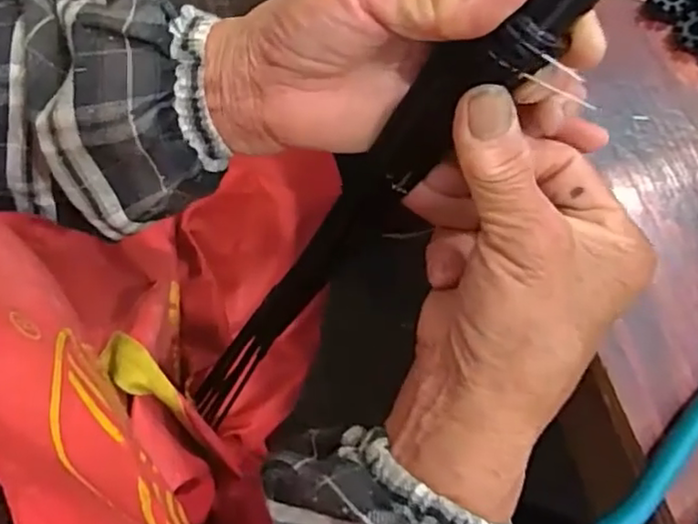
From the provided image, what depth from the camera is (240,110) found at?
0.837ft

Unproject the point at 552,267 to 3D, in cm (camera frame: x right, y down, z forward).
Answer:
(6.5, 0.0, 22.4)

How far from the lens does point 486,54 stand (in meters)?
0.21

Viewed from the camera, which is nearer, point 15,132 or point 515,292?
point 515,292

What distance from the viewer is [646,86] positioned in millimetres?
350

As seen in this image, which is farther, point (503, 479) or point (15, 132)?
point (15, 132)

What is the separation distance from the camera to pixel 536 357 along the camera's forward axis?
22.6 centimetres

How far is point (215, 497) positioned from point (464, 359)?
200mm

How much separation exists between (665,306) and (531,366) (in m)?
0.12

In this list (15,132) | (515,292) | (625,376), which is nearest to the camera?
(515,292)

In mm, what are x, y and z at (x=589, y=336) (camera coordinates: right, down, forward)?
(79, 23, 236)

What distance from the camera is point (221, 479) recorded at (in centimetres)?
36.6

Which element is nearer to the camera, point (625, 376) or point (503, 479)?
point (503, 479)

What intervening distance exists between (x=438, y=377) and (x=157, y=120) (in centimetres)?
14.4

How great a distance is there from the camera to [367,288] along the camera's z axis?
2.750 ft

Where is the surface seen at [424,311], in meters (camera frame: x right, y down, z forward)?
(0.029, 0.018, 0.268)

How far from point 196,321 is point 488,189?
303 millimetres

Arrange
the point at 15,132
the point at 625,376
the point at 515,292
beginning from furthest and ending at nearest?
the point at 625,376, the point at 15,132, the point at 515,292

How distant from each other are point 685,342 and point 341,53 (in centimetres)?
20.2

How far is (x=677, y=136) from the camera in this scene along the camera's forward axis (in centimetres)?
34.2

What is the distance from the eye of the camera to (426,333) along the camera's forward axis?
262mm

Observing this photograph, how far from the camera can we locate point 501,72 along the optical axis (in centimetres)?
21.5

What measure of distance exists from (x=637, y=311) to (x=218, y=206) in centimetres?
30.7
